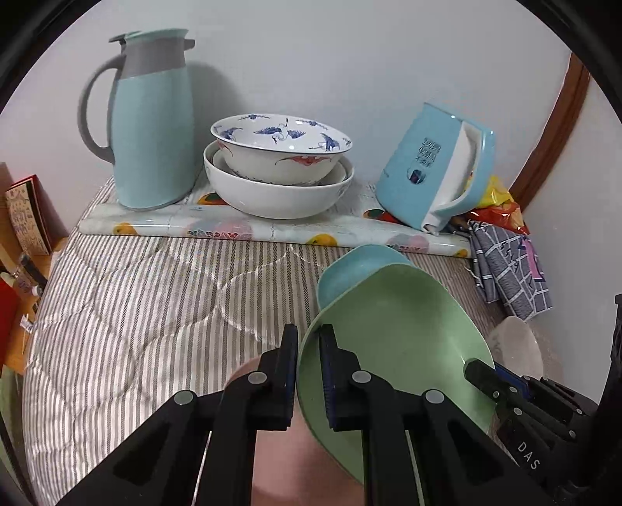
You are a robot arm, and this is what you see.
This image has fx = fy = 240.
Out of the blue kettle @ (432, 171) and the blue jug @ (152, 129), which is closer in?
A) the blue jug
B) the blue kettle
A
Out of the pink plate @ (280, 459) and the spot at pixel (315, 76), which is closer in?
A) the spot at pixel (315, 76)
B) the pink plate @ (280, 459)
B
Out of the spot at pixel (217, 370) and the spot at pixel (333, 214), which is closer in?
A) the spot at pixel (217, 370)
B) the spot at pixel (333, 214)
A
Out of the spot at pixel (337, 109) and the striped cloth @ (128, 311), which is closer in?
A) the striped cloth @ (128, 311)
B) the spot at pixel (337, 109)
A
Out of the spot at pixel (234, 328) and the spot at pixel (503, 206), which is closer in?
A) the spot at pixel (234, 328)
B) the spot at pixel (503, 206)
A
